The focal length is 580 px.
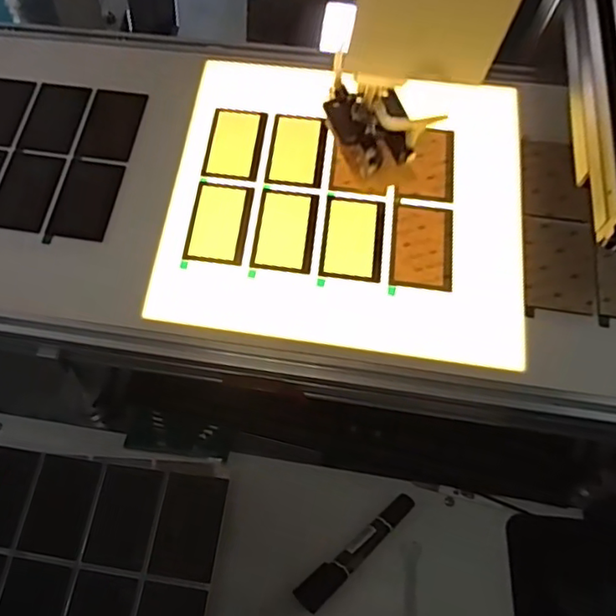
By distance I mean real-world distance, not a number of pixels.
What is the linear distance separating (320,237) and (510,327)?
16.6 cm

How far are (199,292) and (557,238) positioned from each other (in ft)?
0.98

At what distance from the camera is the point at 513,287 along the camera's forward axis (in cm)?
50.3

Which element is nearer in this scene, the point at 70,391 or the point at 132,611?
the point at 132,611

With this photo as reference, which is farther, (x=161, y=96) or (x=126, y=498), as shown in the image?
(x=161, y=96)

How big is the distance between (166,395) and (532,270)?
0.34 meters

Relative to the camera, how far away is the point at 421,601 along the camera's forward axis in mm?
514

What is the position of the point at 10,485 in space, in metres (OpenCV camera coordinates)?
(-0.256, 0.152, 0.441)

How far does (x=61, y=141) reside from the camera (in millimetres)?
540

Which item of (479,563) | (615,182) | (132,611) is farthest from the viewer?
(479,563)

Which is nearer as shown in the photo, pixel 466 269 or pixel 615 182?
pixel 615 182

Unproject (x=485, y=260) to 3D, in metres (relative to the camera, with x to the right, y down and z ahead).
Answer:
(0.138, -0.033, 0.516)

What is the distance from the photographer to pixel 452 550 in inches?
21.26

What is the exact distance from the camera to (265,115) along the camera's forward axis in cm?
57.5

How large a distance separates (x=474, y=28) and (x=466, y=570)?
43.4cm

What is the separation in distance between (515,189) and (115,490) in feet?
1.42

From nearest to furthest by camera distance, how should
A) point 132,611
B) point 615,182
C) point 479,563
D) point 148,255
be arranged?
point 132,611, point 615,182, point 148,255, point 479,563

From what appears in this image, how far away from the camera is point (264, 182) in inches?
21.06

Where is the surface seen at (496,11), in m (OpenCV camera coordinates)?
(0.109, -0.177, 0.414)

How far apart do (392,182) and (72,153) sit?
293 mm

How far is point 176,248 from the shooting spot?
489 millimetres

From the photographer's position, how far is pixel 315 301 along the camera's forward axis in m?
0.48

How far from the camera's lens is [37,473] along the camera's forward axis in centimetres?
45.0
